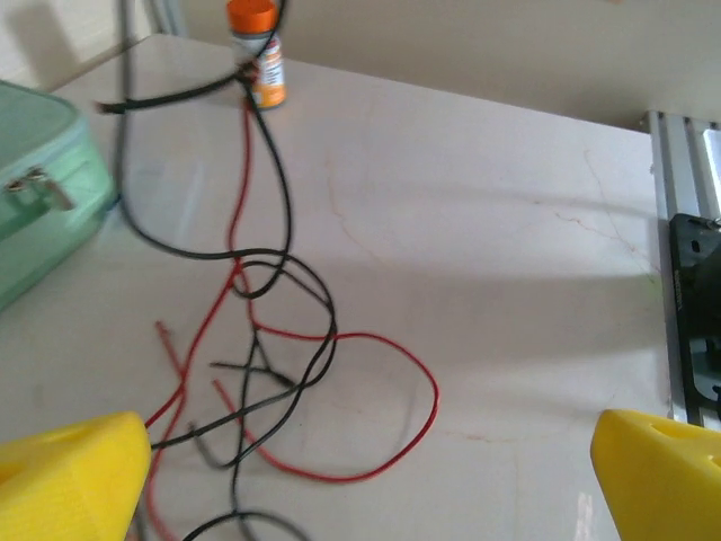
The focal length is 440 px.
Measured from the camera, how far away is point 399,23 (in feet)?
1.954

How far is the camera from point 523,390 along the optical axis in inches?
11.79

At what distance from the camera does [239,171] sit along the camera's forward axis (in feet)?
1.475

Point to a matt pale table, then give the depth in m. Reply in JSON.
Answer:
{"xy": [507, 259], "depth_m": 0.379}

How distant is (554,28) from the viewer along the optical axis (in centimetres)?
53.4

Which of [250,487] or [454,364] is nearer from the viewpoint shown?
[250,487]

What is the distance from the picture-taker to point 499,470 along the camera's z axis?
10.43 inches

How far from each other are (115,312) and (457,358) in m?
0.257

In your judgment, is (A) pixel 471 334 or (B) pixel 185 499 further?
(A) pixel 471 334

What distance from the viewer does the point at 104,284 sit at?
35.0 centimetres

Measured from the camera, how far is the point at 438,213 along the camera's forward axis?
41.6cm

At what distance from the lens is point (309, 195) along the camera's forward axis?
1.401 feet

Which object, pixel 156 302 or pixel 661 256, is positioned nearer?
pixel 156 302

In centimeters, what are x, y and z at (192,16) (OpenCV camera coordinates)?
(-27.2, -40.8, 70.7)

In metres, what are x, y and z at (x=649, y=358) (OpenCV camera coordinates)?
(0.209, 0.065, 0.318)

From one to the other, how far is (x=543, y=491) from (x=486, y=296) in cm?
14.4

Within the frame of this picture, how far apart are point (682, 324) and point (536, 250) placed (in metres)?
0.120

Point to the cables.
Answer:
(261, 358)

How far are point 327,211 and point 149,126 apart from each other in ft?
0.825
